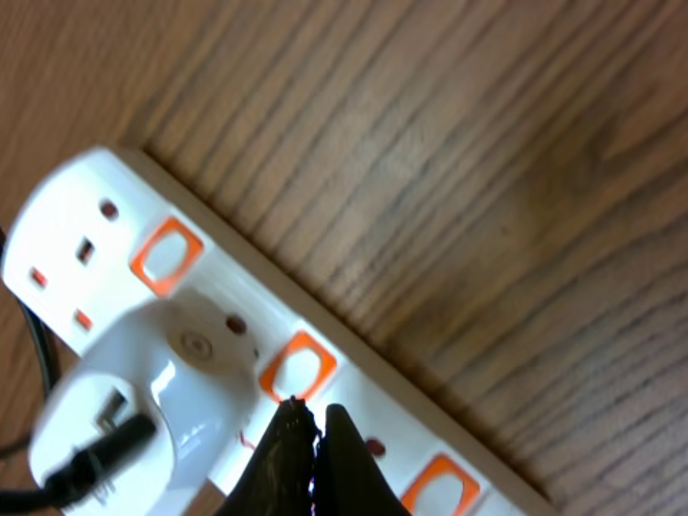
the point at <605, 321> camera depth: 0.136 metres
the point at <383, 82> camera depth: 0.137 metres
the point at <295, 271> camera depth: 0.156 metres
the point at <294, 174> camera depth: 0.149 metres
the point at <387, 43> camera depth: 0.135 metres
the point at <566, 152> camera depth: 0.130 metres
